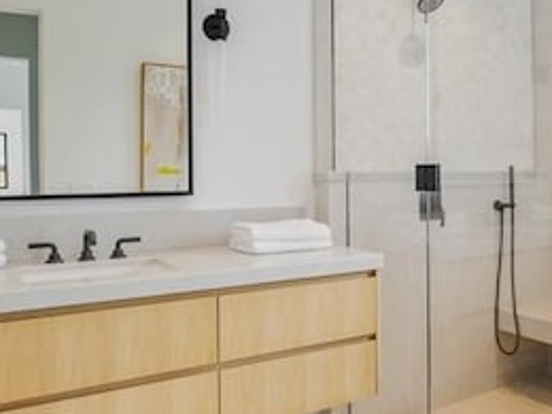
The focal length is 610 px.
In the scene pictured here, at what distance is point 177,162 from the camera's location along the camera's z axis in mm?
2437

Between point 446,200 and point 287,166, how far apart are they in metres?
0.72

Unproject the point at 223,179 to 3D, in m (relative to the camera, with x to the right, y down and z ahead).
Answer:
(-0.19, -0.12, 2.55)

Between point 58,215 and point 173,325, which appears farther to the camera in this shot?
point 58,215

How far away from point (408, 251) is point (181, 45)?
3.97ft

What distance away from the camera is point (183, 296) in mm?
1873

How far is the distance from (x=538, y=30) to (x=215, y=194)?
4.53 feet

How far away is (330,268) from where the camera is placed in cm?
208

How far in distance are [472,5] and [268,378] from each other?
1532mm

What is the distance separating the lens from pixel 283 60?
8.66 ft

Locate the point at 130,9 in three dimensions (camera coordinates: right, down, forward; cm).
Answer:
(-52, -73, 234)

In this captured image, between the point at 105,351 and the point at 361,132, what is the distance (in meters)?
1.41

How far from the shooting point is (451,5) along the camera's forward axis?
226 centimetres

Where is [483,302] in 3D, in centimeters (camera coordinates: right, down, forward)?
(79, 36, 224)

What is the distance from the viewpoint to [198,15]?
2470 millimetres

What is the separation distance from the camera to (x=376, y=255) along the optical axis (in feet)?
7.18

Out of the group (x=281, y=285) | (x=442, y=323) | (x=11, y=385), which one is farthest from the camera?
(x=442, y=323)

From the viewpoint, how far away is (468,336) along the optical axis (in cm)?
233

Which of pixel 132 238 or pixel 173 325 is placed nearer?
pixel 173 325

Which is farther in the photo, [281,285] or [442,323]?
[442,323]

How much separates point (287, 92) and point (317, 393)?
1.26 metres

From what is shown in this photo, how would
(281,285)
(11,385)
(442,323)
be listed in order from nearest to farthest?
1. (11,385)
2. (281,285)
3. (442,323)

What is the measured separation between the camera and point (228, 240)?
2544 millimetres
